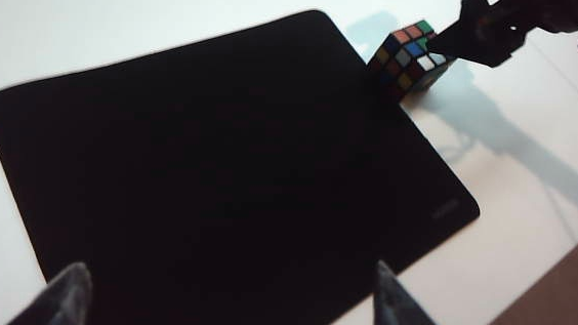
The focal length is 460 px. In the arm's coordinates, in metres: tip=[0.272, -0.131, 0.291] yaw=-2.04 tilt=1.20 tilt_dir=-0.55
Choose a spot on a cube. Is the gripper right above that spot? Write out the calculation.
Cube: pixel (403, 67)
Where the gripper would land: below the picture
Gap right in the picture: about 0.195 m
Gap up in the picture: about 0.303 m
Picture right, in the arm's axes = (cos(yaw), sin(yaw)) = (cos(-2.04), sin(-2.04)) = (-0.452, -0.892)
Picture up, in the arm's axes = (-sin(yaw), cos(yaw)) = (0.892, -0.452)
Move = gap right * picture right + gap up * picture up = 0.195 * (-0.452, -0.892) + 0.303 * (0.892, -0.452) = (0.182, -0.311) m
New position = tip + move = (0.272, -0.131) + (0.182, -0.311) = (0.454, -0.442) m
Length of the move = sqrt(0.182^2 + (-0.311)^2) = 0.360 m
Lined up (within 0.02 m)? 0.360 >= 0.02, so no
